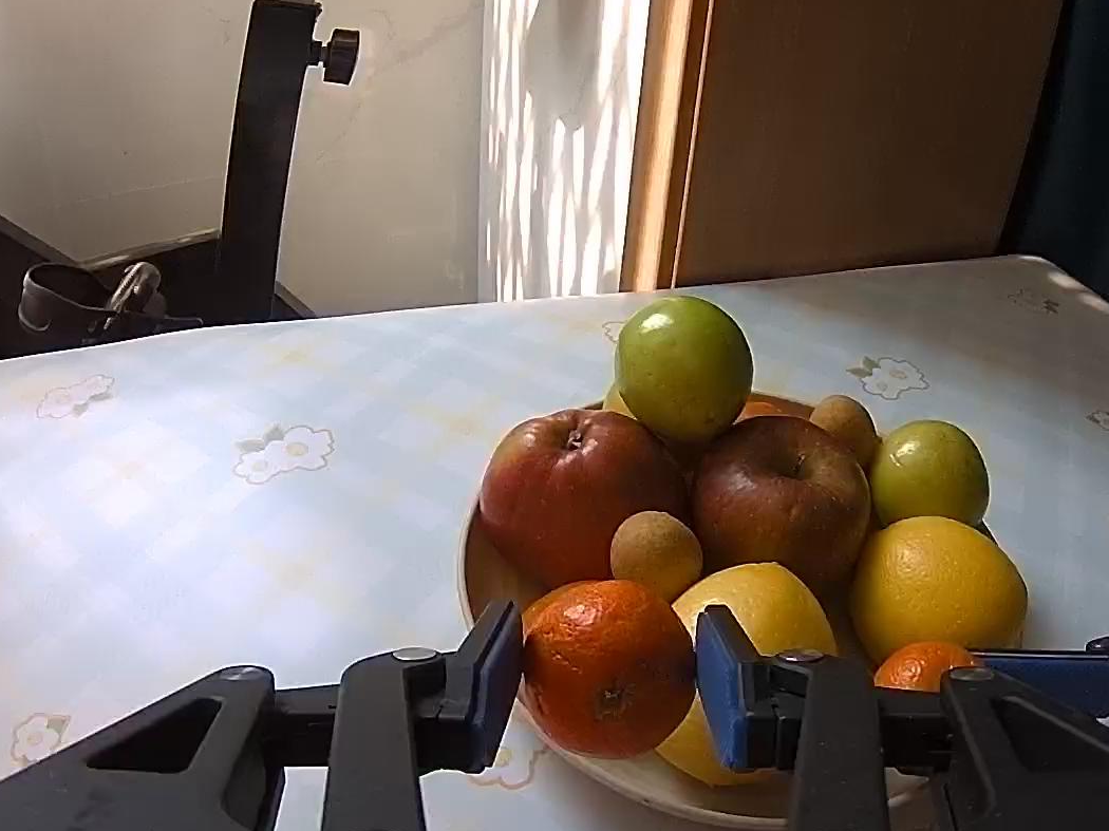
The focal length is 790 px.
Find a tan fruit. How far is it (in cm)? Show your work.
Location: (839, 417)
Edge pixels: (822, 400), (876, 450)
Size in the image = √((876 - 822)² + (450 - 400)²) = 74 px
Real size ≈ 2.7 cm
Depth = focal length × real size / size in the image = 790 × 2.7 / 74 = 28.8 cm
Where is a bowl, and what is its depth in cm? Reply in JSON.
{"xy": [487, 579], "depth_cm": 24.9}
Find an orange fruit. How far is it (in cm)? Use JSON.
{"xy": [609, 655], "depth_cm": 14.3}
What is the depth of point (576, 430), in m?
0.253
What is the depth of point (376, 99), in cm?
91.9
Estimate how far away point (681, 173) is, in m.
0.468
